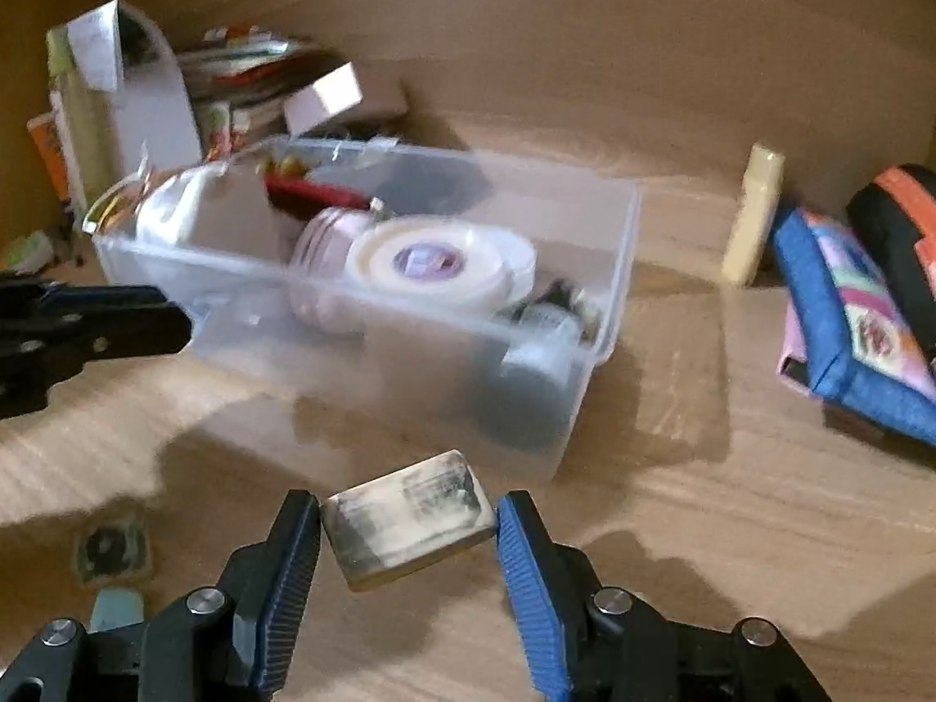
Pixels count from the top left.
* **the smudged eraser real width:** 2.5 cm
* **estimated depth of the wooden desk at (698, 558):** 16.5 cm
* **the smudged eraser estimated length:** 3.9 cm
